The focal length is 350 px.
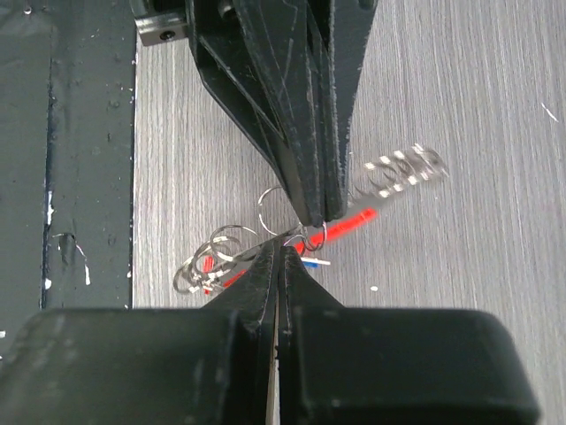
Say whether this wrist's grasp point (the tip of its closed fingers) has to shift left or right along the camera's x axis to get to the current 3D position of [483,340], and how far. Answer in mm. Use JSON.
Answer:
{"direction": "right", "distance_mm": 22}

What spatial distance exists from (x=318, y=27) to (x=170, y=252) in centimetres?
20.9

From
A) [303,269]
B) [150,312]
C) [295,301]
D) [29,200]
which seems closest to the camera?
[150,312]

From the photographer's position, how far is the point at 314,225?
0.133m

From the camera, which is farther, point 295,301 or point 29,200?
point 29,200

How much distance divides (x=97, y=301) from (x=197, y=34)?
0.698ft

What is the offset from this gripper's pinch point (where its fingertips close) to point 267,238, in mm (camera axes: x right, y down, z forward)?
(-10, 3, 123)

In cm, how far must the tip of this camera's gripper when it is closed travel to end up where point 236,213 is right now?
12.8

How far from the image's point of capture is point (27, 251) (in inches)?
9.66

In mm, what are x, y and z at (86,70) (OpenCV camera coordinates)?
(-152, -109, 263)

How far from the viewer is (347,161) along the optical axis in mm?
121

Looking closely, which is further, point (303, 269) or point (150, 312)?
point (303, 269)

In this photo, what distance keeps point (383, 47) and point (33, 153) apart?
0.295 meters

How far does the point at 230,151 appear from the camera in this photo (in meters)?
0.275

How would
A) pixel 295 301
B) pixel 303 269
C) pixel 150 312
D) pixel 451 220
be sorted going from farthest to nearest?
pixel 451 220, pixel 303 269, pixel 295 301, pixel 150 312

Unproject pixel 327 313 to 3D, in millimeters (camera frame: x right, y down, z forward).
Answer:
(4, 10, 35)

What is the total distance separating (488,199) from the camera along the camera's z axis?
30.4 centimetres

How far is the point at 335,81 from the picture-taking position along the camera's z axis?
0.333 ft

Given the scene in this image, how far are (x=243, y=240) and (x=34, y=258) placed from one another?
5.89 inches

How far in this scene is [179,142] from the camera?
0.885 feet

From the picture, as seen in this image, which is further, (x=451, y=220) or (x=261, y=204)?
(x=451, y=220)

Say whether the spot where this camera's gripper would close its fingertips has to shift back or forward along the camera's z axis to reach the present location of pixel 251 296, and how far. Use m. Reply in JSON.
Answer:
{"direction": "back", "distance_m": 0.060}

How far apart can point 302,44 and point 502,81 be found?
0.309 meters

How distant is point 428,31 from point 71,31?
0.299 m

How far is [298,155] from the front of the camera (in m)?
0.113

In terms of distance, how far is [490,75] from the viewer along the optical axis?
31.6 centimetres

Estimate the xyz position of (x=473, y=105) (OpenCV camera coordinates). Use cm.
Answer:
(17.1, -9.6, 31.1)
